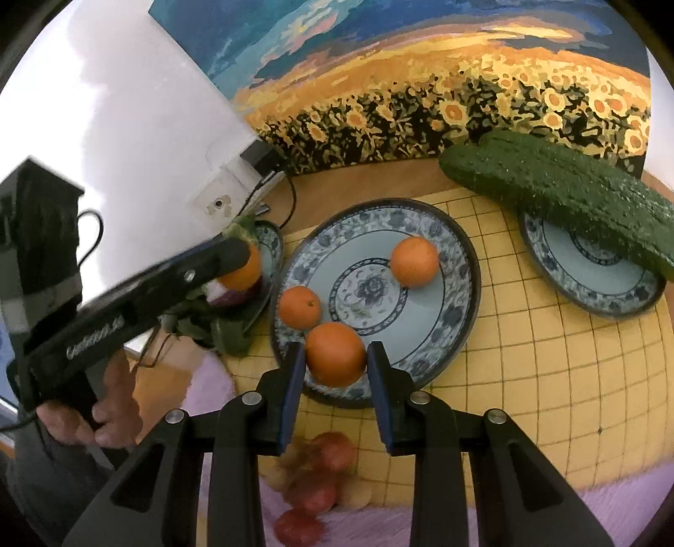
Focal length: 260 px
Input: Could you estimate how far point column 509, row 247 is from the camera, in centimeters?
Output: 16.5 cm.
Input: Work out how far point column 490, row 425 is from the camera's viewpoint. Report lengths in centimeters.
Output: 6.2 cm.
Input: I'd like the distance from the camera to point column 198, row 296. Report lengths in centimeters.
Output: 24.9 cm.
